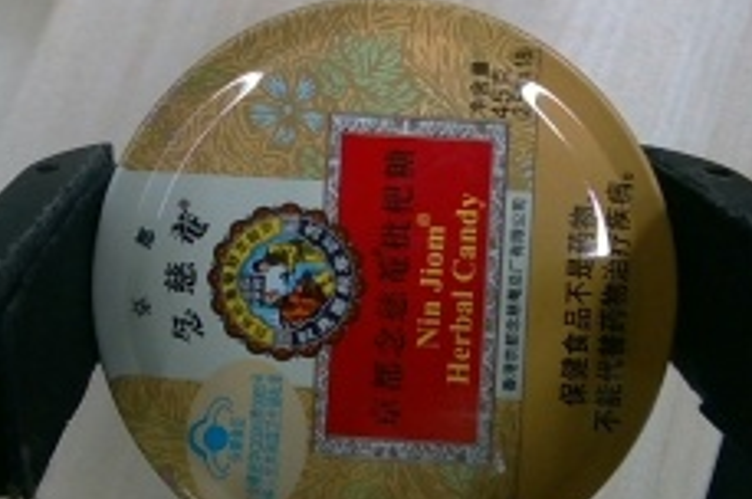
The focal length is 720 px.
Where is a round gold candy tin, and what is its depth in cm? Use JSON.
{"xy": [389, 270], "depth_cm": 8.0}
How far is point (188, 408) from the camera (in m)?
0.081
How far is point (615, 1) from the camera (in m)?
0.164
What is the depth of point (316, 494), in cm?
8.0
